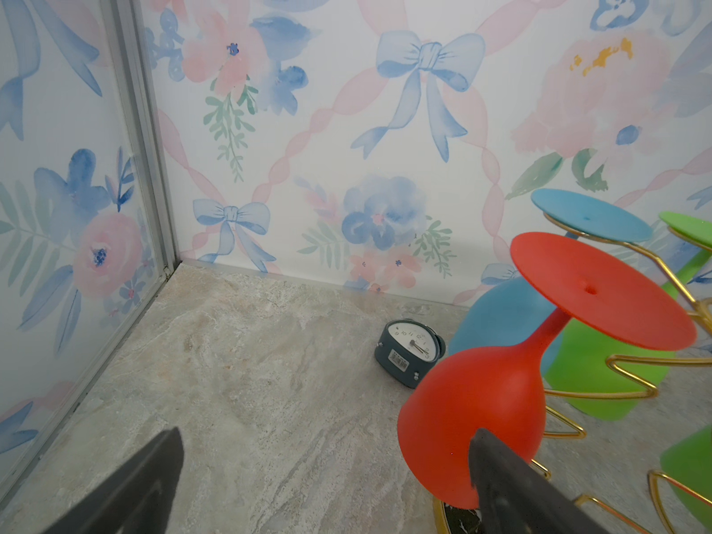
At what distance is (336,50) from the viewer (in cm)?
41.7

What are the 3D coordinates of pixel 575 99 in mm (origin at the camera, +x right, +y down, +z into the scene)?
(308, -222, 468)

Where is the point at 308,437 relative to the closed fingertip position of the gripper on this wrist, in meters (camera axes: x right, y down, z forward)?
(-0.050, 0.146, 0.272)

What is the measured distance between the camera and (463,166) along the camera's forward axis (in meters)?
0.511

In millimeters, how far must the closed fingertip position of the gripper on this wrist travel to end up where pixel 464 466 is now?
149

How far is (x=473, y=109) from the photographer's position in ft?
1.532

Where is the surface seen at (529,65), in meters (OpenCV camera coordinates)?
(0.233, -0.256, 0.442)

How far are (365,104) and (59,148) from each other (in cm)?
39.2

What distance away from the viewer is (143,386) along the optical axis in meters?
0.356

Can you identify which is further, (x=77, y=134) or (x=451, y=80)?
(x=451, y=80)

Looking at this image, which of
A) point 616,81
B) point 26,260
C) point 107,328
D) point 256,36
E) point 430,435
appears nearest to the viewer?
point 430,435

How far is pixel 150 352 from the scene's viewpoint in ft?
1.289

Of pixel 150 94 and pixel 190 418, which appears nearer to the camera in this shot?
pixel 190 418

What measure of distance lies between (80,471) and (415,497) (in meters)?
0.363

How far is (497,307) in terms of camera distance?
11.37 inches

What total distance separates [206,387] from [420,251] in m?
0.427

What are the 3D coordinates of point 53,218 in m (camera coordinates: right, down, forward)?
(-0.352, -0.053, 0.313)

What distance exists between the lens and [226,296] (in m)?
0.506

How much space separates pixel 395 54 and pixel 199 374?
0.491 m

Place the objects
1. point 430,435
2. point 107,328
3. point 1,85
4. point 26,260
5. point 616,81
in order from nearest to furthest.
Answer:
1. point 430,435
2. point 1,85
3. point 26,260
4. point 107,328
5. point 616,81

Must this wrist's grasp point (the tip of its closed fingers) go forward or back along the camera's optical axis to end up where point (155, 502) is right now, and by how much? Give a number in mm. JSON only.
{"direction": "back", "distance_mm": 19}

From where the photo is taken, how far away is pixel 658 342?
0.131 meters

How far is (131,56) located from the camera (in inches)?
14.96

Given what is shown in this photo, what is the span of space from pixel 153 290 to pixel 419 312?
1.677ft

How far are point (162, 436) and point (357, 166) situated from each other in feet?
1.546

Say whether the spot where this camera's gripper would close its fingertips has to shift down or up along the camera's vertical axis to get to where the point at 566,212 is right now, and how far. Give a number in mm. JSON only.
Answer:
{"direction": "up", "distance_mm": 90}

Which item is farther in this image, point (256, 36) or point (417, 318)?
point (417, 318)
